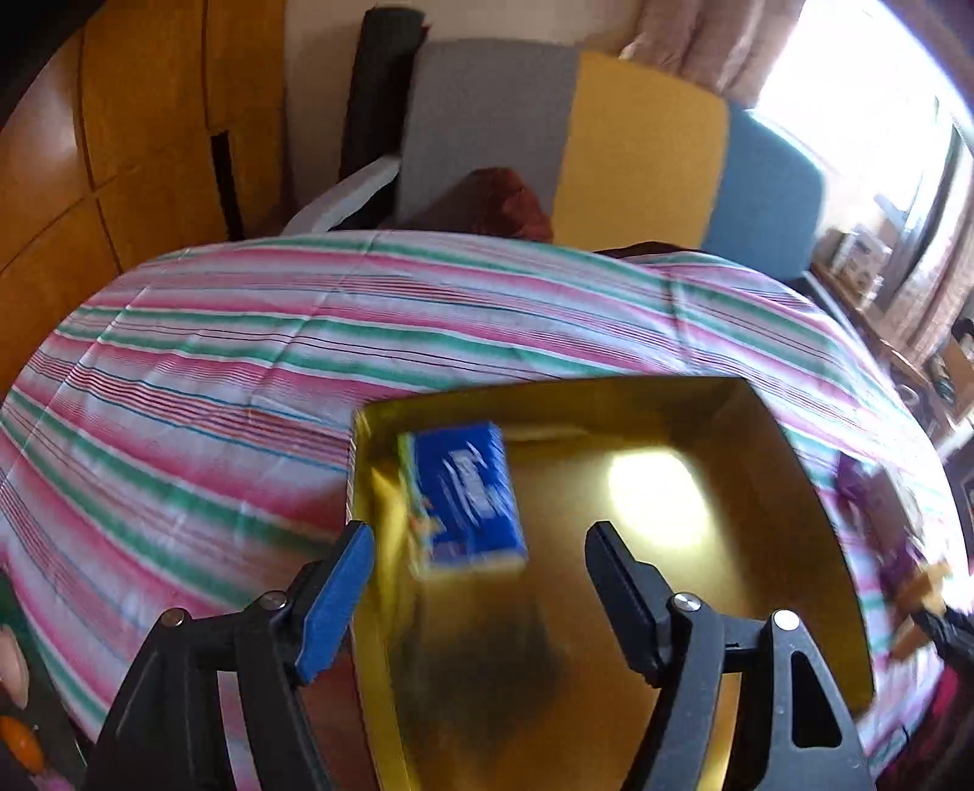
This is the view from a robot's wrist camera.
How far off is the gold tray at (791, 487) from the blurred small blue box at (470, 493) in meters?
0.220 m.
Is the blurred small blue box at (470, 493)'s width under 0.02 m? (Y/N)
N.
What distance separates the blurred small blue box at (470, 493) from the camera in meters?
0.177 m.
